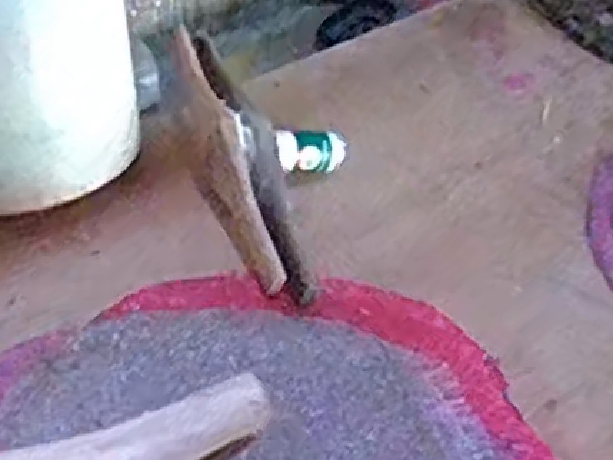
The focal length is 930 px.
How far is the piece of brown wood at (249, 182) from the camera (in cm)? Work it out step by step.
Opposite edges: (189, 29), (272, 297)
Real size ~ 22.7 cm
Size in pixels = sqrt((272 - 189)**2 + (297 - 29)**2) = 281 px
Depth = focal length * real size / size in pixels = 930 * 22.7 / 281 = 75.1 cm
